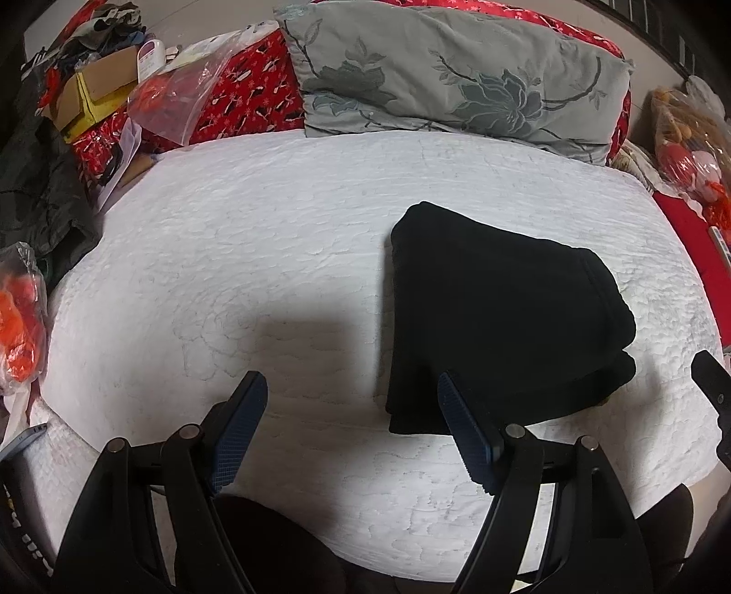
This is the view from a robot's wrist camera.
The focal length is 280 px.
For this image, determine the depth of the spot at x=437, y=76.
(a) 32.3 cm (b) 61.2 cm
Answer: a
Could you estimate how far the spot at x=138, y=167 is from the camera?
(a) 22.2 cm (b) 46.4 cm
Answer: b
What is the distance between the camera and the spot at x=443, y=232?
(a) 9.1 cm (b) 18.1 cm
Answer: b
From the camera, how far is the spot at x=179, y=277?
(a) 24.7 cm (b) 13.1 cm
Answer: a
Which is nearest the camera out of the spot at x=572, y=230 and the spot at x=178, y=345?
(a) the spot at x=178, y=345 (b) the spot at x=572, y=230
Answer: a
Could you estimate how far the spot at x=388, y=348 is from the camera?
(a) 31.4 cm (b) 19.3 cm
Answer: b
